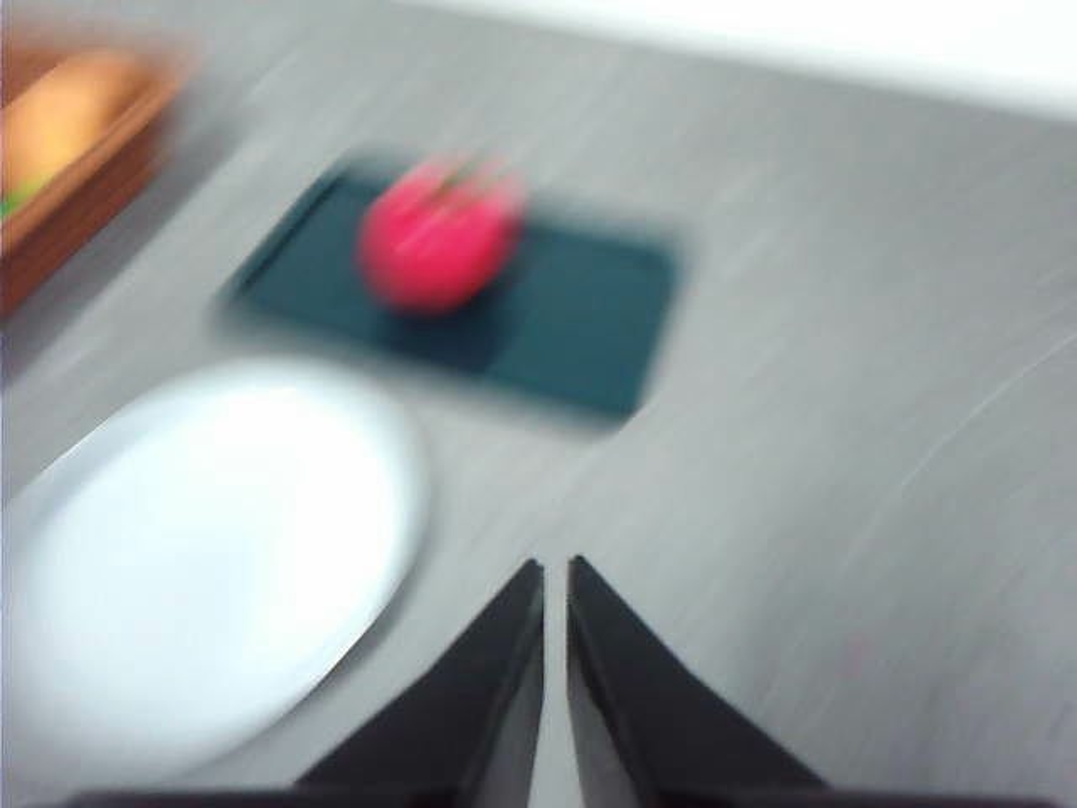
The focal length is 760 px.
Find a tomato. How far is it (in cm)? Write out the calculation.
Location: (438, 243)
Opposite edges: (389, 186), (487, 284)
Size in the image = sqrt((487 - 389)^2 + (284 - 186)^2) = 139 px
True size: about 7.7 cm
Distance = focal length * true size / size in the image = 760 * 7.7 / 139 = 42.1 cm
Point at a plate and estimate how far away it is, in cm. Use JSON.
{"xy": [185, 556], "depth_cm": 36.4}
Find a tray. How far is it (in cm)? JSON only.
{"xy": [572, 320], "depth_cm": 47.1}
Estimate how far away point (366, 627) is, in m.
0.332
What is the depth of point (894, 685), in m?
0.341
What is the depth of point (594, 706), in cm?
9.0
